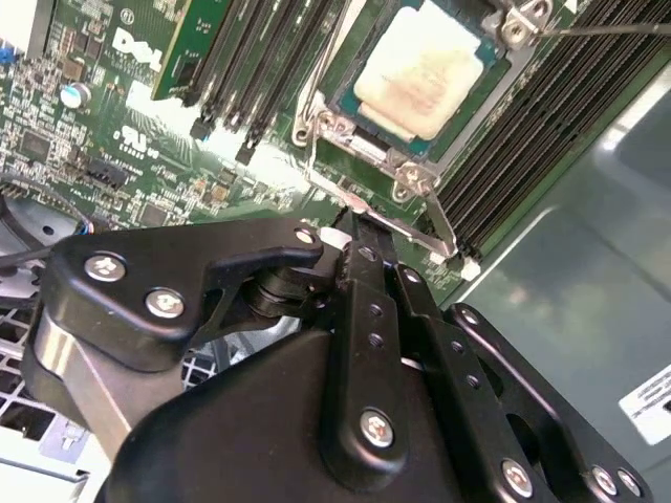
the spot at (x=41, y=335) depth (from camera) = 7.0 centimetres
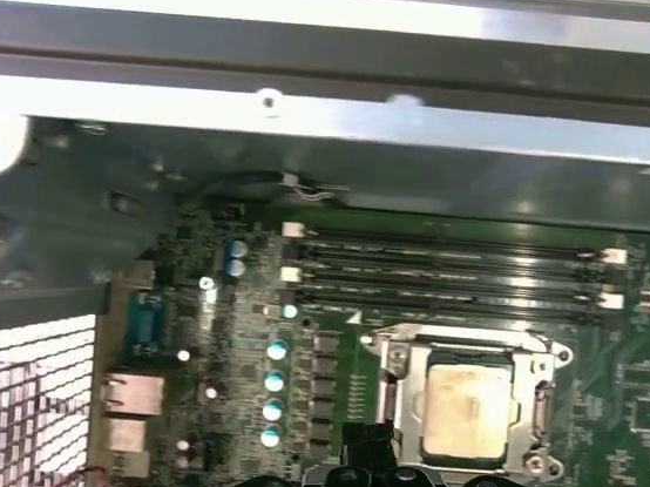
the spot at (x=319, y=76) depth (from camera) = 8.0 centimetres
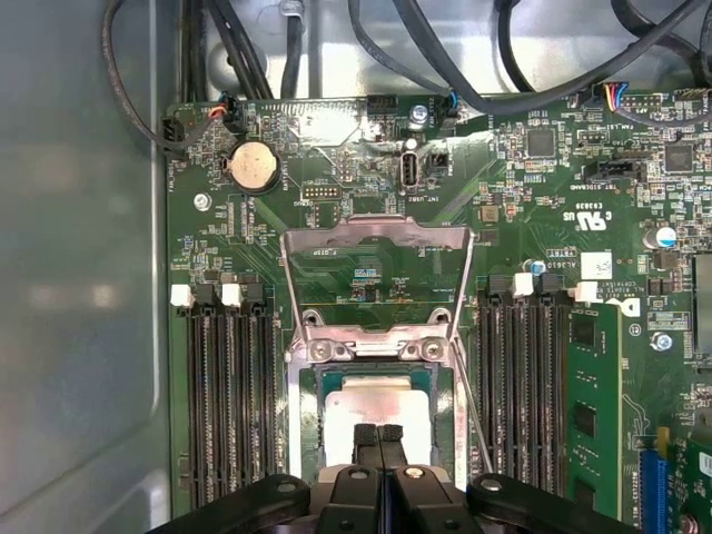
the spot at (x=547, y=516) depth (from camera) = 9.3 centimetres
